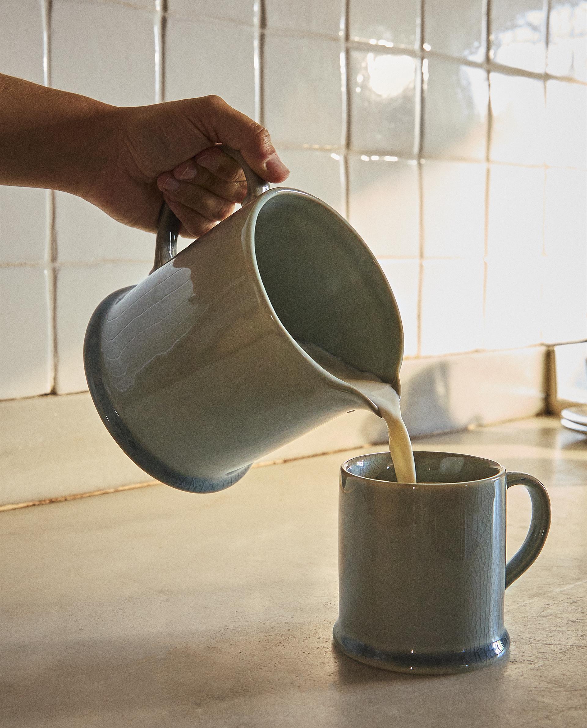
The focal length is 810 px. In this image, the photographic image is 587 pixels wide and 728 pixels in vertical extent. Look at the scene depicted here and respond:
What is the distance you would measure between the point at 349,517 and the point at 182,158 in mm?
278

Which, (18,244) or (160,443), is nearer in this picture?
(160,443)

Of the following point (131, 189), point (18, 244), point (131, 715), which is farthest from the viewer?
point (18, 244)

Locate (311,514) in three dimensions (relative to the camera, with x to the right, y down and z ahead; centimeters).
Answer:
(2, 14, 75)

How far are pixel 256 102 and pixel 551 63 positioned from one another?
581 millimetres

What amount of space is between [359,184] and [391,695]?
0.72 meters

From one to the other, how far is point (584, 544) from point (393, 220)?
0.54 m

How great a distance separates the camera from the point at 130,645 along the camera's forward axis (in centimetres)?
48

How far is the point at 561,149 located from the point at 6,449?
38.3 inches

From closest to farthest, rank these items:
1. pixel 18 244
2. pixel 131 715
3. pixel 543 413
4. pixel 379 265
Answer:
1. pixel 131 715
2. pixel 379 265
3. pixel 18 244
4. pixel 543 413

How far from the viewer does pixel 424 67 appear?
109cm

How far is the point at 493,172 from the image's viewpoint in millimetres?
1196

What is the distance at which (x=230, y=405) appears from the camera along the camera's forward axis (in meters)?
0.41

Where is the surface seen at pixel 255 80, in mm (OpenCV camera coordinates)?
(-43, -320, 916)

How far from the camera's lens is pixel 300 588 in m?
0.57

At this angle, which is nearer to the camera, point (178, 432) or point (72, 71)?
point (178, 432)

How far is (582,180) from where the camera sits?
1339 mm

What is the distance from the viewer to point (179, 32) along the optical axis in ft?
2.79

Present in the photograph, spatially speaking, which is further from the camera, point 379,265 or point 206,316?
point 379,265

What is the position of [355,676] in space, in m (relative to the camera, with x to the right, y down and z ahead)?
(0.03, 0.17, 0.44)

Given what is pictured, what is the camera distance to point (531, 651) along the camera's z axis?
0.48 meters

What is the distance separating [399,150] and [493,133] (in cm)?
20

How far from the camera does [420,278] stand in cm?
111
